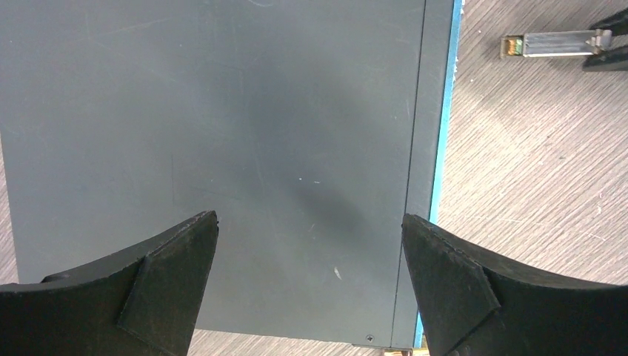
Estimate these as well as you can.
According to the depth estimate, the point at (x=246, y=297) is 0.217 metres from the camera.
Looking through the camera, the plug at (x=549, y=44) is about 0.191 metres away.
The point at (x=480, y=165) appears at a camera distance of 0.232 metres.
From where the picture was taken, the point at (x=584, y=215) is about 0.232 metres away.
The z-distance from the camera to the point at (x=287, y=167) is 0.200 metres.
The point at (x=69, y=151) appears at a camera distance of 0.209 metres.
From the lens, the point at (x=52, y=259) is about 0.224 metres away.
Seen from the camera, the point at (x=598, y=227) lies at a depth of 0.233 metres.
